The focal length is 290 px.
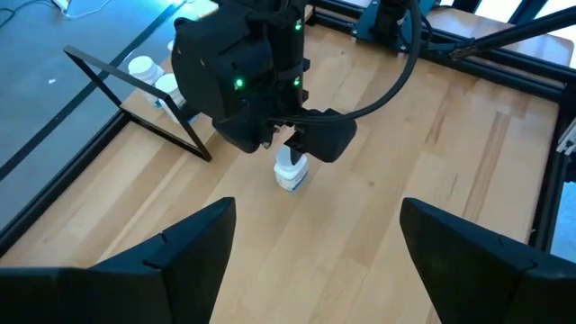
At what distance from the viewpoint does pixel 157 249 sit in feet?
0.221

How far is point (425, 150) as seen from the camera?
1.671 ft

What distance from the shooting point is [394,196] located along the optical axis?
47.6 cm

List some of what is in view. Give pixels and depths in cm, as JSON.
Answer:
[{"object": "bottle", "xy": [292, 173], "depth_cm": 43.4}]

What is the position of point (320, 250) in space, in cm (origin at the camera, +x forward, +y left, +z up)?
(44.7, -4.6, -13.1)

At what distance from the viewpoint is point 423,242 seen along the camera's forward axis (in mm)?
90

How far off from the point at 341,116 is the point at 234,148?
0.277 m

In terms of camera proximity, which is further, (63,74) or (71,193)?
(63,74)

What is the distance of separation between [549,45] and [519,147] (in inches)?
10.66

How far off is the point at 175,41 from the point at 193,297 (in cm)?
20.0

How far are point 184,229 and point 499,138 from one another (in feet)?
1.942

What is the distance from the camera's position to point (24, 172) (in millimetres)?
1553

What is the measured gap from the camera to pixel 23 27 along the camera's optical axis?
2093 mm

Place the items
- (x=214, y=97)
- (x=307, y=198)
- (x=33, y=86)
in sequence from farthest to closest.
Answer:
(x=33, y=86) > (x=307, y=198) > (x=214, y=97)

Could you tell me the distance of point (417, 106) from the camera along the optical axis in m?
0.552

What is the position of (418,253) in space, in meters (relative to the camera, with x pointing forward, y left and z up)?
(0.095, -0.042, -0.029)

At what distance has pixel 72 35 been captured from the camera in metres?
2.019

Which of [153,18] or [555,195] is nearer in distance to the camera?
[555,195]
